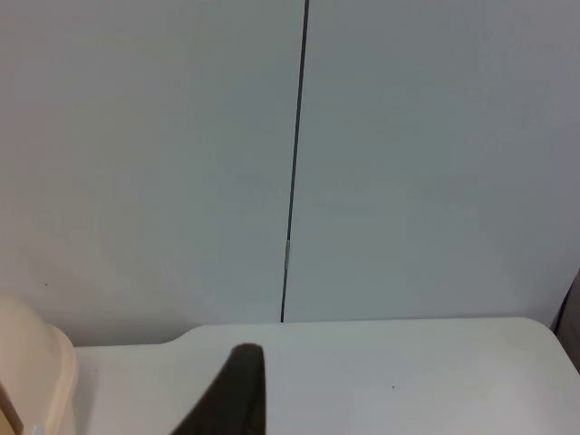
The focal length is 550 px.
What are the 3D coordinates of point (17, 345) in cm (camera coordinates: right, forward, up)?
(-20.7, 42.6, -8.6)

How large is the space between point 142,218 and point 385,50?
309 mm

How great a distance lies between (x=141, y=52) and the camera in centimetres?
49.1

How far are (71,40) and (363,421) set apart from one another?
49.0 cm

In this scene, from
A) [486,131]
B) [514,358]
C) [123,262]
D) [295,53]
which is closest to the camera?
[295,53]

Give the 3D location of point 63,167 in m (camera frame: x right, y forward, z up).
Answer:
(-0.226, 0.560, 0.067)

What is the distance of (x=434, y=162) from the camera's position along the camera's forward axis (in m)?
0.598

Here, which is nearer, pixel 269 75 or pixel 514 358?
pixel 269 75

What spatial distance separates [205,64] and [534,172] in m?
0.378

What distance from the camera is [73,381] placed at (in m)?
0.498

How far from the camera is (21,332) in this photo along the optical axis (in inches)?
17.29

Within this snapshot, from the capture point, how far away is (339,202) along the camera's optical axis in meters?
0.619

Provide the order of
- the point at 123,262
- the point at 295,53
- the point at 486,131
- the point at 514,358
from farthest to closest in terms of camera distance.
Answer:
the point at 514,358
the point at 123,262
the point at 486,131
the point at 295,53

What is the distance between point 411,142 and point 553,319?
0.395 meters

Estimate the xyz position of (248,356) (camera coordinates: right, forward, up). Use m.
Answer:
(-0.008, 0.108, -0.024)

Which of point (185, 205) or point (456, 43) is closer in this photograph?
point (456, 43)

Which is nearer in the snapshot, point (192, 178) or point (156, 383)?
point (192, 178)

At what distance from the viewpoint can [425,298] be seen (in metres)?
0.740

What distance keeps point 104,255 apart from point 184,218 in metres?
0.107

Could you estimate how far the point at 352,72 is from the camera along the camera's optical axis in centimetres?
52.1

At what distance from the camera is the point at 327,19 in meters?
0.487

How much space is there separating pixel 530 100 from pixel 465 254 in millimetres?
209

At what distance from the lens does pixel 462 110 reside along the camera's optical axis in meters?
0.559
